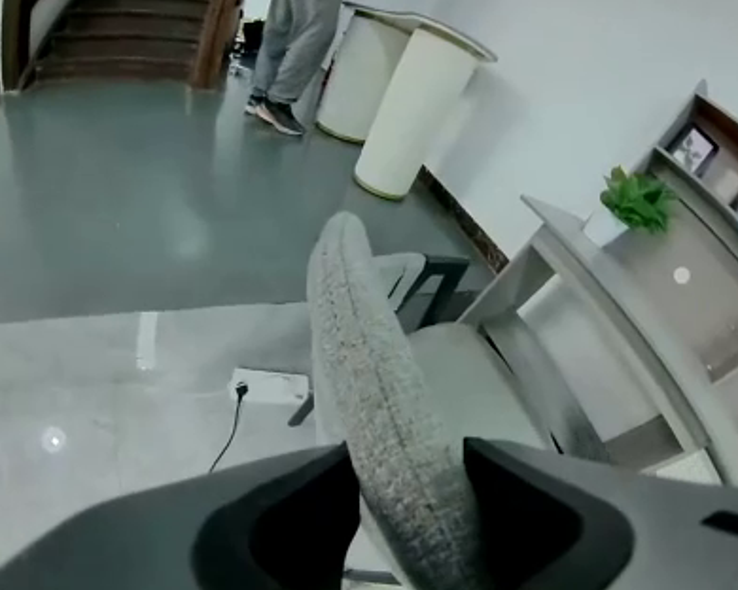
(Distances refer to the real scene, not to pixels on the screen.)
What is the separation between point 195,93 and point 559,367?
257.7cm

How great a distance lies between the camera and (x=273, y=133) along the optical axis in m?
1.472

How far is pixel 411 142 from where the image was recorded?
115.3cm

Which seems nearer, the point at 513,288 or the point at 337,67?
the point at 513,288

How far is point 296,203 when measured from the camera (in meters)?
1.098

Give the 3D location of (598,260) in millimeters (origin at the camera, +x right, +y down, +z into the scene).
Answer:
(551, -88, 558)

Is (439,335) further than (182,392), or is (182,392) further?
(182,392)

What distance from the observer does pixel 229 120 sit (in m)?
1.426

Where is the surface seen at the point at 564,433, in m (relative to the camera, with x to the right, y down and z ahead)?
(0.590, 0.431, 0.697)

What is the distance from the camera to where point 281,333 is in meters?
0.829

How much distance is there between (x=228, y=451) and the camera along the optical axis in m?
0.661

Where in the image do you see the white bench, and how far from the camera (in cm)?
(615, 295), 44.8 cm

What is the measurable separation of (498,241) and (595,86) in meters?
0.774

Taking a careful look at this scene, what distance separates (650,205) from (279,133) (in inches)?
67.70

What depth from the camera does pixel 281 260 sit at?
0.887m

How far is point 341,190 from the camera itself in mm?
1272

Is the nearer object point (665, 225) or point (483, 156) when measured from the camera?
point (665, 225)

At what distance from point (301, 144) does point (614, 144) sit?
1.470m
